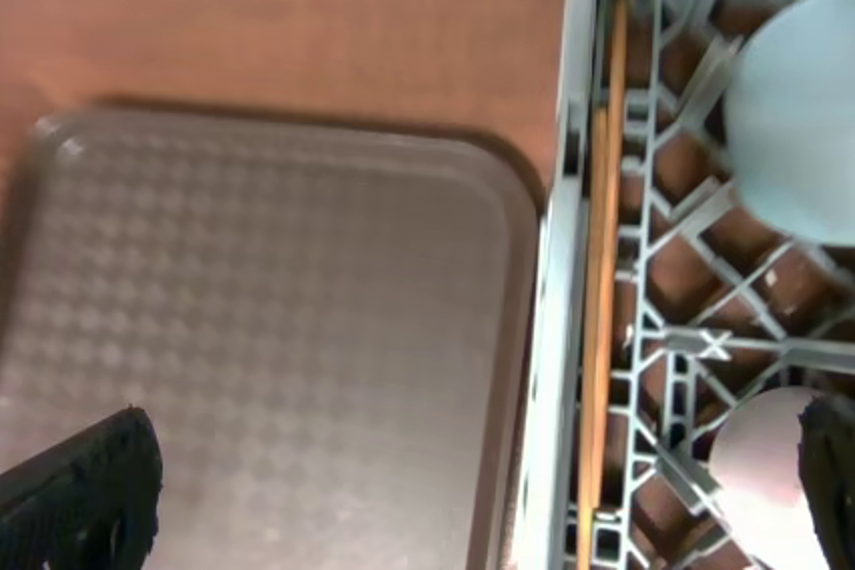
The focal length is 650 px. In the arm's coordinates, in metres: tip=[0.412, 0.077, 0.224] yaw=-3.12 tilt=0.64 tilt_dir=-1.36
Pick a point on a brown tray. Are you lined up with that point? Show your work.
Brown tray: at (259, 277)
Spot straight below the gripper: (523, 399)
Gap right in the image ≈ -0.145 m
Gap up in the image ≈ 0.055 m
Image right, in the arm's axes = (cos(yaw), sin(yaw)) = (cos(-3.12), sin(-3.12)) = (-1.000, -0.022)
Image up, in the arm's axes = (-sin(yaw), cos(yaw)) = (0.022, -1.000)
Move = gap right * image right + gap up * image up = -0.145 * (-1.000, -0.022) + 0.055 * (0.022, -1.000) = (0.146, -0.052) m
New position = tip + move = (0.412, 0.077) + (0.146, -0.052) = (0.558, 0.025) m
Length of the move = sqrt(0.146^2 + (-0.052)^2) = 0.155 m
Lined up (within 0.02 m)? 0.155 >= 0.02, so no
